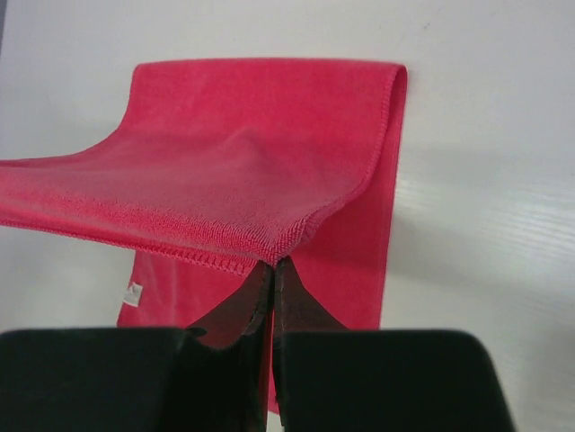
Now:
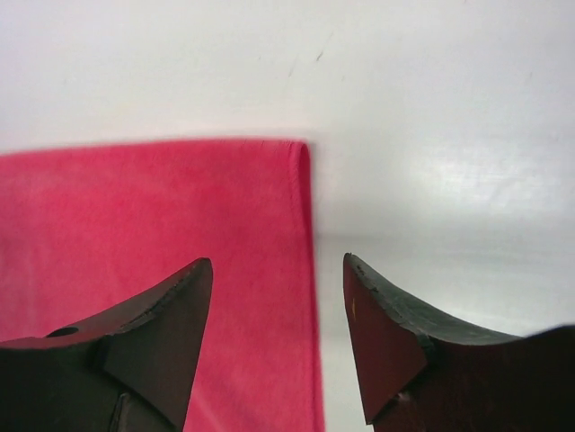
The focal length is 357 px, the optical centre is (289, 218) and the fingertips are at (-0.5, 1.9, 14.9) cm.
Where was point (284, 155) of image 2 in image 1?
[384, 72]
